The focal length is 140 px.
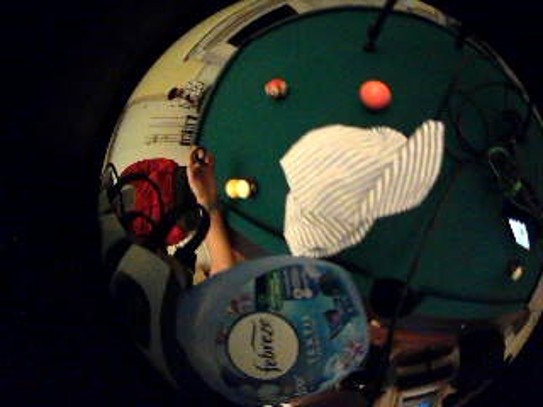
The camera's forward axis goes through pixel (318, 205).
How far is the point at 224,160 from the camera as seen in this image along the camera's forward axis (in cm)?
44.6

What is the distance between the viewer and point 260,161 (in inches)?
14.11

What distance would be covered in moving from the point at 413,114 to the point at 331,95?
0.186 metres

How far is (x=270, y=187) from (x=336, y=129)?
0.223 m

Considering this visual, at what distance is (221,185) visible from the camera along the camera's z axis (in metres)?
0.466

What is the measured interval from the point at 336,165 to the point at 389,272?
24.8cm

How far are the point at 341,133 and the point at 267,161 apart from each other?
22.8 centimetres

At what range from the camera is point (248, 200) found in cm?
39.2

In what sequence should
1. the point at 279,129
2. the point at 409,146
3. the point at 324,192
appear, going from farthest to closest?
the point at 279,129 → the point at 324,192 → the point at 409,146

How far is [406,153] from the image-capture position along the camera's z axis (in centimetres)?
15.4

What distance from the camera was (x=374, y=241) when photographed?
0.267 meters

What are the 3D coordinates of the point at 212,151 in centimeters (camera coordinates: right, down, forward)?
(-49.5, -25.1, 49.4)

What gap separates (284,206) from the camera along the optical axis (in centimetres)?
33.2

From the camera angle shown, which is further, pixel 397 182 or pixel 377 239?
pixel 377 239

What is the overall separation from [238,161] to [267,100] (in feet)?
0.734

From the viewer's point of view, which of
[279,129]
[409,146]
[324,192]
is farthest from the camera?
[279,129]

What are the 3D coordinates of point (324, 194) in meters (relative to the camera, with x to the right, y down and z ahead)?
(0.010, -0.018, 0.226)

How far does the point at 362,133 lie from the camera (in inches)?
7.85

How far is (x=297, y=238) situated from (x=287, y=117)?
0.299 m

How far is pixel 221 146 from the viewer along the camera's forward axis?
0.457 meters

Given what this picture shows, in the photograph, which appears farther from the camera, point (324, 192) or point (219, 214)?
point (219, 214)

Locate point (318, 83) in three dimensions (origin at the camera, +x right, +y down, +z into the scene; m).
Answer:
(-0.001, -0.311, 0.265)

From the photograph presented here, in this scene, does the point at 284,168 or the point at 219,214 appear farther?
the point at 219,214
